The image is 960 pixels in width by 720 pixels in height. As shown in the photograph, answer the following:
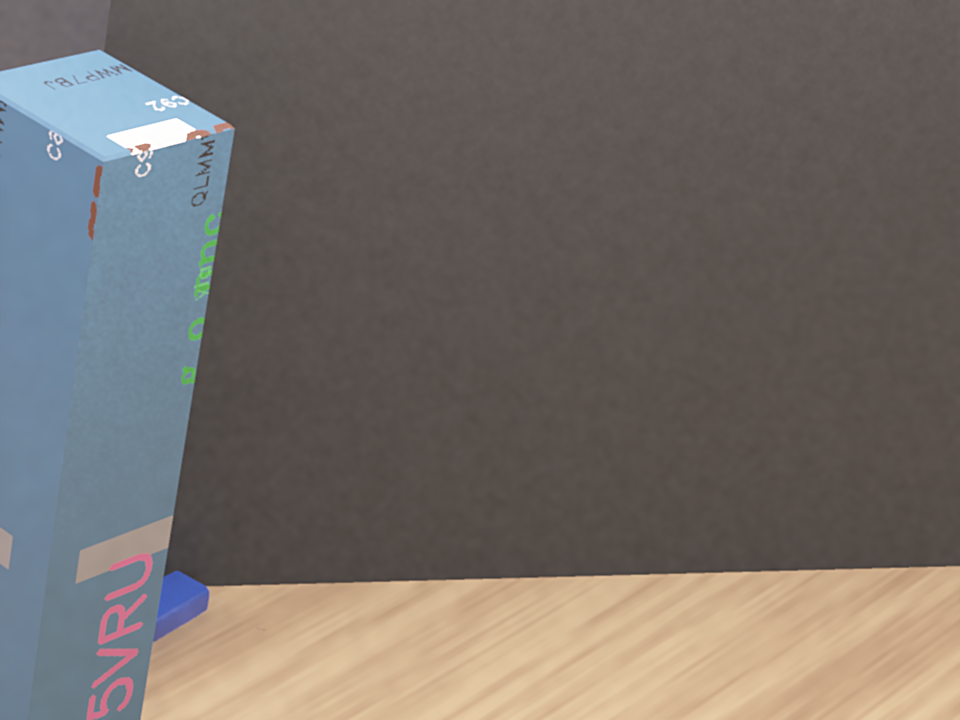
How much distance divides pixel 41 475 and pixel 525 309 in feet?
0.58

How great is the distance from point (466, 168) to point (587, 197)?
37mm

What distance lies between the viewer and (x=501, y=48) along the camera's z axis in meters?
0.75

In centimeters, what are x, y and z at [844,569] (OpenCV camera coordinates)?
(11.0, 6.3, 87.4)

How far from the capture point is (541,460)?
817 millimetres

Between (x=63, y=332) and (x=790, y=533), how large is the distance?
0.963 feet

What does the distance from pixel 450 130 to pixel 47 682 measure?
0.589 ft

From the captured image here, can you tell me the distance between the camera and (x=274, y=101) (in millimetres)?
733

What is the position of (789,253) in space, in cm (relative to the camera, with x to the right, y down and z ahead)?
(8.6, -3.0, 80.8)

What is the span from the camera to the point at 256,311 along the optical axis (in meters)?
0.76

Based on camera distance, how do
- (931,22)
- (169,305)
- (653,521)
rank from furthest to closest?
(653,521)
(931,22)
(169,305)

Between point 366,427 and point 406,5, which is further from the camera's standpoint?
point 366,427

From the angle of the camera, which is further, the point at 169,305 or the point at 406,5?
the point at 406,5

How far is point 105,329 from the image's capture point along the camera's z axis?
64.1 centimetres

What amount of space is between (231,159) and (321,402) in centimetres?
8.0

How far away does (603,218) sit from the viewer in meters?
0.78

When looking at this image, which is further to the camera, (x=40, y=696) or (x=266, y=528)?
(x=266, y=528)

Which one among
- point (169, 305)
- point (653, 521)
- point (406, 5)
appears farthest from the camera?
point (653, 521)

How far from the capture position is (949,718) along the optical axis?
81.3cm

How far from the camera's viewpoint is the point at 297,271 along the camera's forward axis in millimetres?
760

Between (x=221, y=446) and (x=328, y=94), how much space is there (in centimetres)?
10.5

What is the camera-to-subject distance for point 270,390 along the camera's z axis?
2.546 feet

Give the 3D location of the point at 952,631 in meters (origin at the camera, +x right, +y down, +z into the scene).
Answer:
(0.139, 0.080, 0.854)
